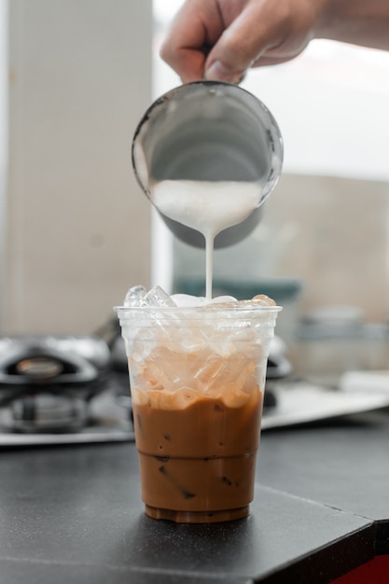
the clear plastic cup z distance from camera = 53.6 cm.
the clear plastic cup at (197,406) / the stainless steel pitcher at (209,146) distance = 19.9 cm.
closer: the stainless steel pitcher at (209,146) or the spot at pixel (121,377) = The stainless steel pitcher at (209,146).
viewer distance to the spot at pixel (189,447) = 53.7 cm.
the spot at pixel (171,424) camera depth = 54.0 cm.
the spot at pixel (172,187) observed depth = 62.4 cm.
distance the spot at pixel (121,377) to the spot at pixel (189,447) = 32.1 cm.
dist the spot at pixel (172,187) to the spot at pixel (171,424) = 15.5 cm.
